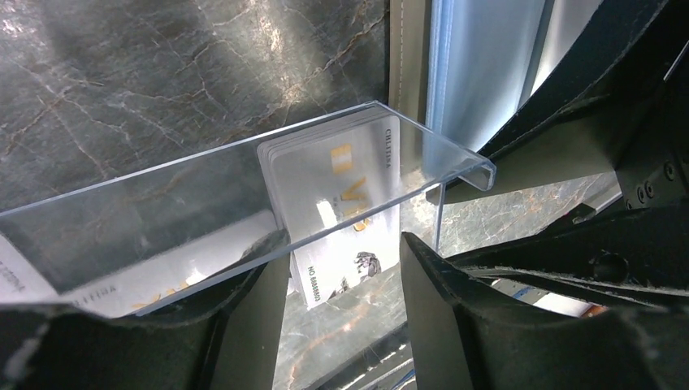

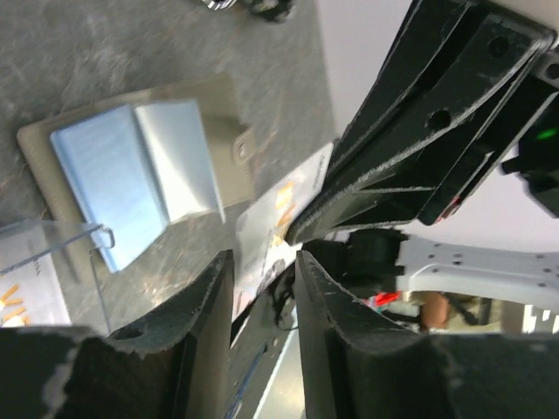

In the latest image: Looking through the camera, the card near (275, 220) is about 156 mm away.
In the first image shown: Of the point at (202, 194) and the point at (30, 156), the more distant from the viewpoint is the point at (202, 194).
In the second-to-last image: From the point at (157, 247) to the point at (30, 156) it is 50 mm.
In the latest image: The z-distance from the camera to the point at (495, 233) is 724 mm.
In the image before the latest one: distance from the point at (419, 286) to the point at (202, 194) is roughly 86 mm
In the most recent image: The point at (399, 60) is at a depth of 168 mm.
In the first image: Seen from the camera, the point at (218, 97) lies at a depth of 118 mm.
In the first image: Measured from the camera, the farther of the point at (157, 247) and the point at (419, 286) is the point at (157, 247).
